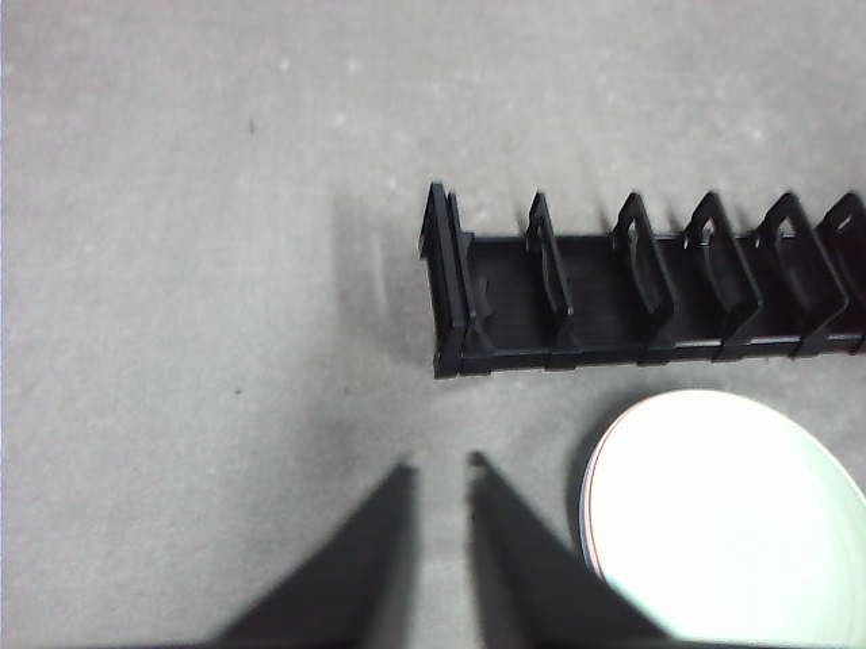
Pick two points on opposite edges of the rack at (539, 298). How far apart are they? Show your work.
Physical span ≈ 12.1 cm
Edges: (642, 200), (642, 363)
Span in pixels = 363 - 200 = 163 px
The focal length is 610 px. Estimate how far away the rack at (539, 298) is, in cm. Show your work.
Distance from the camera = focal length · physical span / span in pixels = 610 · 12.1 / 163 = 45.3 cm
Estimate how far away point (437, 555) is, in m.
0.388
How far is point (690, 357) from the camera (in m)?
0.478
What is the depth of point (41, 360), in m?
0.412
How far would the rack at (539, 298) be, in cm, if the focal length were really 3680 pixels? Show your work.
Distance from the camera = focal length · physical span / span in pixels = 3680 · 12.1 / 163 = 273.2 cm
